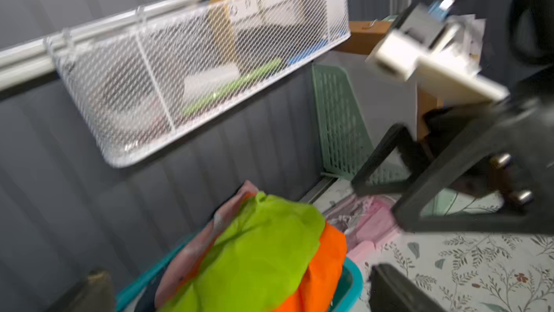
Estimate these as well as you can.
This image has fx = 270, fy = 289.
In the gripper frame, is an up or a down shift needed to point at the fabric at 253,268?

The gripper should go down.

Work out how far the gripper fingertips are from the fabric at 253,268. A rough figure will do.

23 centimeters from the fingertips.

